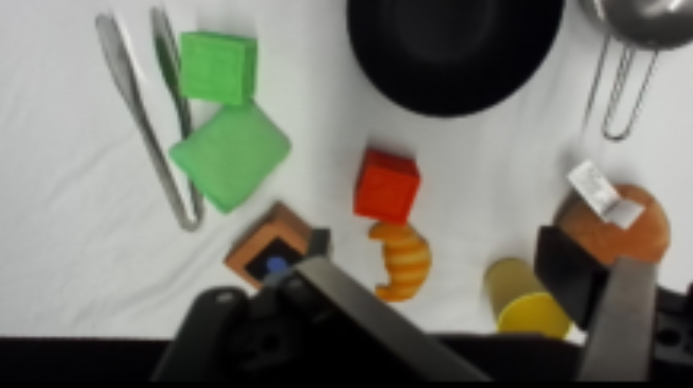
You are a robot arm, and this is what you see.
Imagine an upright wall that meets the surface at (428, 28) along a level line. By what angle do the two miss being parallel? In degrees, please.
88
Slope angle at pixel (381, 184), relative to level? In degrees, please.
3
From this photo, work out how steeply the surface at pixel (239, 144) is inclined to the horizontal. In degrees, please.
39
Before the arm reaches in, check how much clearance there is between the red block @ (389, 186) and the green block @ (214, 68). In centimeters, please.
12.6
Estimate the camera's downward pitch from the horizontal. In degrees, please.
67
